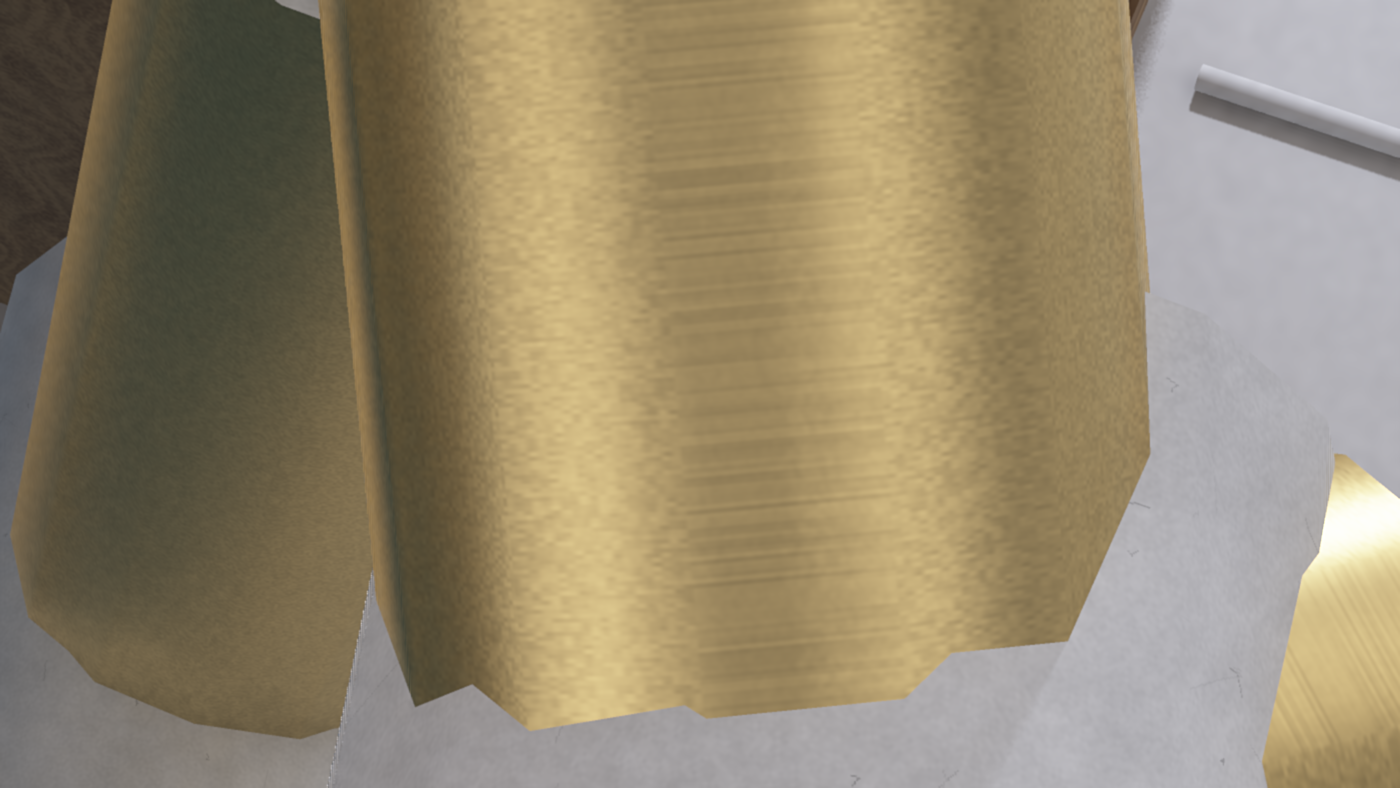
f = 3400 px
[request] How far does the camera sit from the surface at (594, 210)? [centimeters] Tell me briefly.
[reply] Maybe 31.9 centimeters.
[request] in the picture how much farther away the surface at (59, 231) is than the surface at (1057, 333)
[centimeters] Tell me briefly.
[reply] The gap is 45.8 centimeters.
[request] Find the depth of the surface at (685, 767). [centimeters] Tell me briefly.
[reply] It's 31.9 centimeters away.
